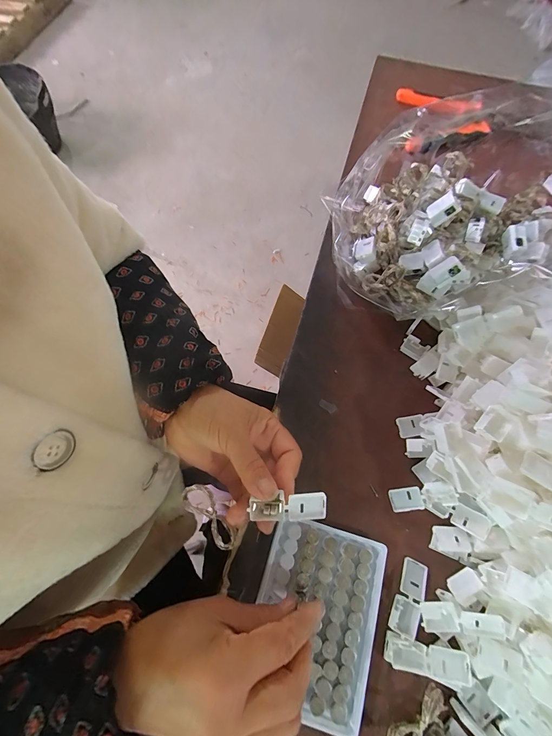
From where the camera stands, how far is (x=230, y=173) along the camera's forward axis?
153.1 cm

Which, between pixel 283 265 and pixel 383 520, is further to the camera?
pixel 283 265

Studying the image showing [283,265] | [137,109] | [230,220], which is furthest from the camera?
[137,109]

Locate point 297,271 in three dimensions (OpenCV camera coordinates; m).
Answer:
(0.083, -0.376, 1.238)

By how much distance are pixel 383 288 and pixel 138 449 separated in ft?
0.92

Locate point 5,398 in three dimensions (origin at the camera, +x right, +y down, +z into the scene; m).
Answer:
(-0.132, 0.015, 0.155)

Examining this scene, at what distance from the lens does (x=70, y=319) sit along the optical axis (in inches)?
7.77

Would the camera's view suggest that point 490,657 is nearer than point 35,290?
No

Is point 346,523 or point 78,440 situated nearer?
point 78,440

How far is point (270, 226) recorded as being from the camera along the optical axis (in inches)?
54.10

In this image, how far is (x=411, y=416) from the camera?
31.5 centimetres

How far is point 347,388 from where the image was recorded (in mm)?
338

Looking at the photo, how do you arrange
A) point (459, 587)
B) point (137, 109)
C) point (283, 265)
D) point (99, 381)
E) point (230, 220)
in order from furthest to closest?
point (137, 109) > point (230, 220) > point (283, 265) > point (459, 587) > point (99, 381)

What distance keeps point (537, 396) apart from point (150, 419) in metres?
0.30

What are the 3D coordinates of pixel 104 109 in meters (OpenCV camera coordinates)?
(-0.881, -1.330, 1.636)

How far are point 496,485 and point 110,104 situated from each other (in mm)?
2271

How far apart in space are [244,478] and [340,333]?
0.650ft

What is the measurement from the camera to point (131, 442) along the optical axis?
236mm

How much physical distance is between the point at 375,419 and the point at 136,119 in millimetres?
1978

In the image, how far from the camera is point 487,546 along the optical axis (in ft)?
0.86

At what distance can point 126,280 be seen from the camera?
30.4 cm

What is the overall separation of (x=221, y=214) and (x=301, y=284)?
0.53 m

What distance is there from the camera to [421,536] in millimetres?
286
